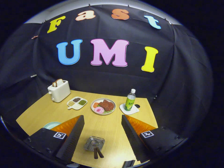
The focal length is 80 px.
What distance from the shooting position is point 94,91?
0.858 m

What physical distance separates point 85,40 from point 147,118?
95.5cm

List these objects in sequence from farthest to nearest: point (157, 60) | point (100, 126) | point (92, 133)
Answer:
point (157, 60) > point (100, 126) > point (92, 133)

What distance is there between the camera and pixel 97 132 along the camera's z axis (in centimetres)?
36.0

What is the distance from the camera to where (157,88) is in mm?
824

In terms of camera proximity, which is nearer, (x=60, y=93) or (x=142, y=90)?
(x=60, y=93)

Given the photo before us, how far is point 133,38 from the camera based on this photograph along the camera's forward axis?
23.09 inches

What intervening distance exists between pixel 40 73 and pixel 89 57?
0.809 meters

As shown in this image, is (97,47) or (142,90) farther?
(142,90)

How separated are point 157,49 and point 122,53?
1.306 feet

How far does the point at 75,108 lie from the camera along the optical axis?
547mm

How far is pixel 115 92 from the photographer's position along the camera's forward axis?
0.854m

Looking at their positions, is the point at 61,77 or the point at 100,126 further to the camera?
the point at 61,77

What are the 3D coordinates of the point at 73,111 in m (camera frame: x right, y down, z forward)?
(-0.306, 0.249, 0.517)

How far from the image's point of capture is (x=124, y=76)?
767 mm

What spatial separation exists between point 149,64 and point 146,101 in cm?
43.6

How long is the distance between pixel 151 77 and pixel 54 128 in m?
0.883

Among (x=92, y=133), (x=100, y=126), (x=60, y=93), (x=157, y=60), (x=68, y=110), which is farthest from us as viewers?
(x=157, y=60)

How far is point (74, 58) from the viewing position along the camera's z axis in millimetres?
683

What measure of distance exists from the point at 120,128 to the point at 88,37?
0.897 meters

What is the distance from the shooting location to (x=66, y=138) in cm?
5.4

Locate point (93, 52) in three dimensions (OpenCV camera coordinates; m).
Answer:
(-0.173, -0.352, 0.658)

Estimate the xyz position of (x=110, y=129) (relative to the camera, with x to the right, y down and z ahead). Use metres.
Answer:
(-0.001, 0.319, 0.396)
